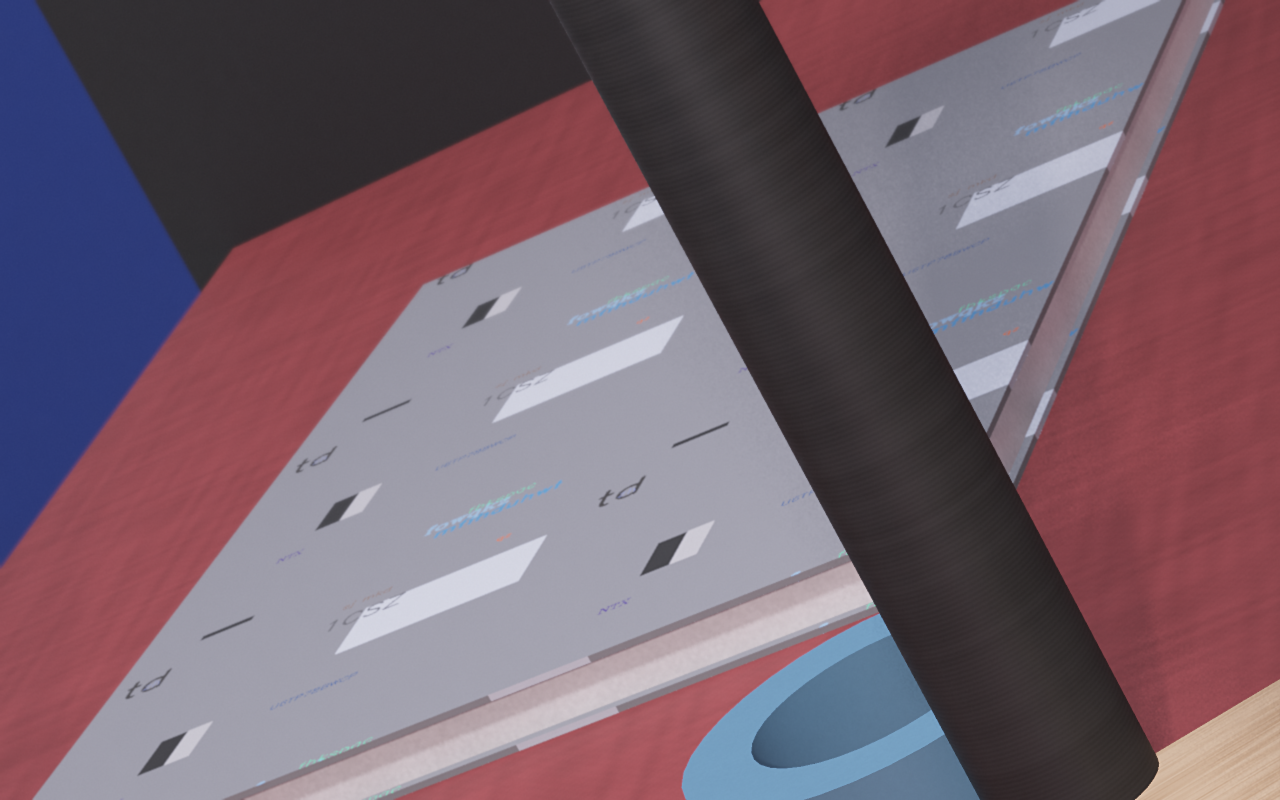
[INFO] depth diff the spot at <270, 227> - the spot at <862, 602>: 17.2 inches
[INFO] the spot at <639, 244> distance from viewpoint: 34.0 inches
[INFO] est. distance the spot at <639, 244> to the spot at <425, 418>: 2.4 inches
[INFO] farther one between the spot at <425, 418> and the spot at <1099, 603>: the spot at <425, 418>
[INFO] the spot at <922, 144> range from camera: 32.6 inches
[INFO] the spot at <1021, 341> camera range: 27.4 inches
